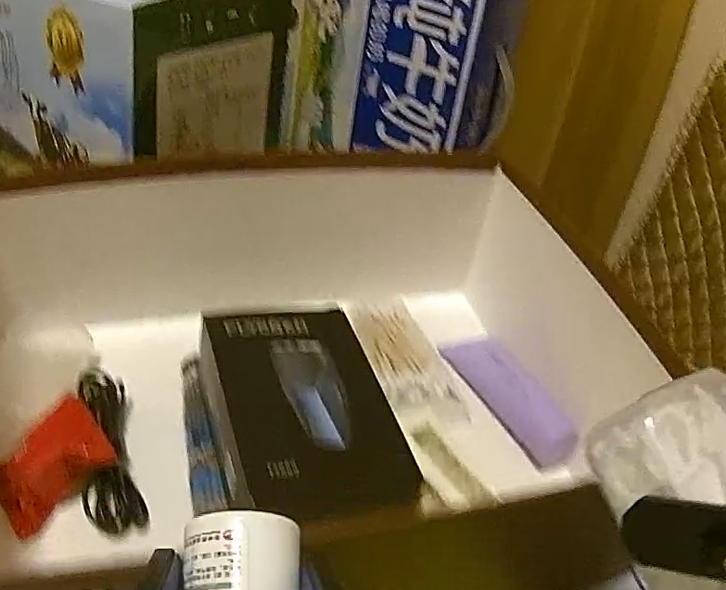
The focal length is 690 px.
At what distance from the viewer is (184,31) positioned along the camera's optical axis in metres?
0.370

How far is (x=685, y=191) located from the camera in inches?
32.25

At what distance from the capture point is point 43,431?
311 mm

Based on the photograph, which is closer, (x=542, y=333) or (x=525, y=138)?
(x=542, y=333)

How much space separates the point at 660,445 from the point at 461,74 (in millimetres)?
365

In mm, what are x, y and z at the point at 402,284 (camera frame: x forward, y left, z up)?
(489, -28, 8)

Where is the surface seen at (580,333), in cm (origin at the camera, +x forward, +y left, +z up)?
(39.0, -12.7, -1.9)

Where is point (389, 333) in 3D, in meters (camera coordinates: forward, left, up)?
(0.438, -0.017, -0.024)

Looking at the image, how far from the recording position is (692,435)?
183 mm

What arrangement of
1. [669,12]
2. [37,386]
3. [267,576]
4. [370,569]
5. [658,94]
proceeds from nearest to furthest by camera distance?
[267,576] < [370,569] < [37,386] < [669,12] < [658,94]

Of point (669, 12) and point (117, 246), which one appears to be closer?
point (117, 246)

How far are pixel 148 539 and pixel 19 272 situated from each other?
18.0 cm

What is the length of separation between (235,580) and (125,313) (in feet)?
1.052

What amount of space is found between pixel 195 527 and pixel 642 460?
12.4 cm

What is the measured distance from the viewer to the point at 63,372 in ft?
1.261

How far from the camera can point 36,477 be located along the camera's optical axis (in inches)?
11.77

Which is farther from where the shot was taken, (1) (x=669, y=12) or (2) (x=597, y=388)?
(1) (x=669, y=12)

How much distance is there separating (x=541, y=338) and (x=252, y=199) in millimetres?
196

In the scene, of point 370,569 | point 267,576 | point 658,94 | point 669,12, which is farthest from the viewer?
point 658,94

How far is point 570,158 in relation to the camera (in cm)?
87.8

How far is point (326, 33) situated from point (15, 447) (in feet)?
1.262

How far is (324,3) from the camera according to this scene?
0.515 meters

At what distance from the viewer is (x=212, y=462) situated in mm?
330
